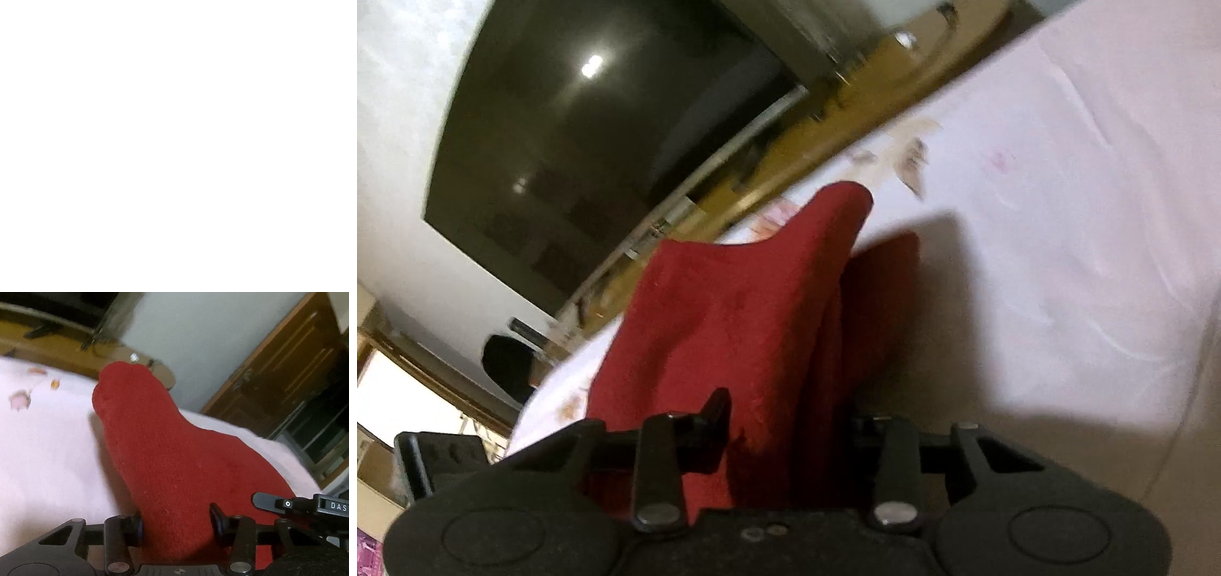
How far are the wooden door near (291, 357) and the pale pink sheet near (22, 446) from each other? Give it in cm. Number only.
162.2

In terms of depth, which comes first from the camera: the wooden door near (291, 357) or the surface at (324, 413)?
wooden door near (291, 357)

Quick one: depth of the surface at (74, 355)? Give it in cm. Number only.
54.2

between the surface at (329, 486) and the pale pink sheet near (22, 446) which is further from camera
surface at (329, 486)

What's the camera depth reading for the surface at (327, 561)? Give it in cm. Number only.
4.7

